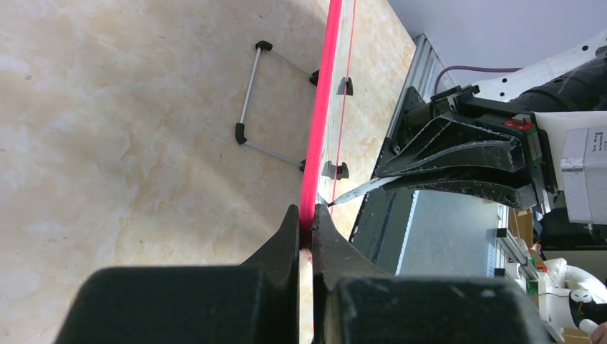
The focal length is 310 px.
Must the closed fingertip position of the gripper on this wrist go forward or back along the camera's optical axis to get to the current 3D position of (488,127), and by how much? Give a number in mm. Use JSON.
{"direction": "forward", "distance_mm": 80}

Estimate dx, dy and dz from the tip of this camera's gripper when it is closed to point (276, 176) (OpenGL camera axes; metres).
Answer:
(-0.042, 0.014, -0.256)

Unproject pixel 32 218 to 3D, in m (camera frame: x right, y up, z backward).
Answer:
(-0.217, -0.036, -0.239)

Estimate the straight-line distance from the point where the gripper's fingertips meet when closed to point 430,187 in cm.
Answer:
15.8

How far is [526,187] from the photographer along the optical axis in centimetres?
21.4

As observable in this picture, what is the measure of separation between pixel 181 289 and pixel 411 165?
257 mm

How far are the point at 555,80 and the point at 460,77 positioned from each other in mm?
683

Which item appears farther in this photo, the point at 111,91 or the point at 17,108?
the point at 111,91

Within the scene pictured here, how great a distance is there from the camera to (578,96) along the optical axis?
0.748ft

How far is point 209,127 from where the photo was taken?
0.35 m

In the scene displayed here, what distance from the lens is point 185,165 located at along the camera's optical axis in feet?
1.07

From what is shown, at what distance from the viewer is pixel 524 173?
0.699ft

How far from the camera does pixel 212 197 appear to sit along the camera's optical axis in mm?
341

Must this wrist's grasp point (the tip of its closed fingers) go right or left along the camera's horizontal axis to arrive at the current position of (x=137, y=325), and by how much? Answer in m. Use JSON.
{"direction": "left", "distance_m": 0.017}

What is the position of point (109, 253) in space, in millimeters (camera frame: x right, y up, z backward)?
(-175, -71, -268)

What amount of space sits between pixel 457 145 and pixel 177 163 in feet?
0.89

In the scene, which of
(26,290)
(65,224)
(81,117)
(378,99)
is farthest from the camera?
(378,99)

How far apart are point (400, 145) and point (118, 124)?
484 mm

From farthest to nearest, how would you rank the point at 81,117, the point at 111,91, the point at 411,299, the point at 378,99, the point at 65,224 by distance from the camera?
the point at 378,99
the point at 111,91
the point at 81,117
the point at 65,224
the point at 411,299

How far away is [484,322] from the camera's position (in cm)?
3.0

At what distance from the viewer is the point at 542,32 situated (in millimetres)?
704

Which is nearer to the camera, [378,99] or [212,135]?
[212,135]

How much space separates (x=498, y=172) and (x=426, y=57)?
2.157 ft

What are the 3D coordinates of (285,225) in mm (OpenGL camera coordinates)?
(-8, -19, -114)

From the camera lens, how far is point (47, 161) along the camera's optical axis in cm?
25.2

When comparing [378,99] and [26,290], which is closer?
[26,290]

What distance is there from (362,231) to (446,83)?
0.57 metres
